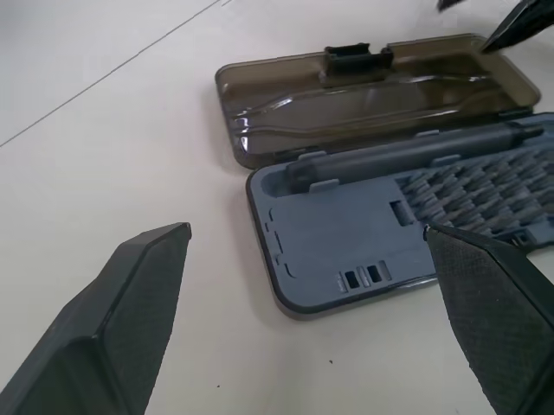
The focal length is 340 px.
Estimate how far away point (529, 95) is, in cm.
22.6
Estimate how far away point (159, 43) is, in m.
0.256
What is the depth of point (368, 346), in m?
0.140
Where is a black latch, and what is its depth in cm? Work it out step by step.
Pixel: (355, 58)
Edge pixels: (357, 44), (361, 72)
Span in pixels = sqrt((361 - 357)**2 + (72 - 44)**2) = 28 px
Physical span ~ 2.0 cm
Depth = focal length * physical span / span in pixels = 340 * 2.0 / 28 = 24.3 cm
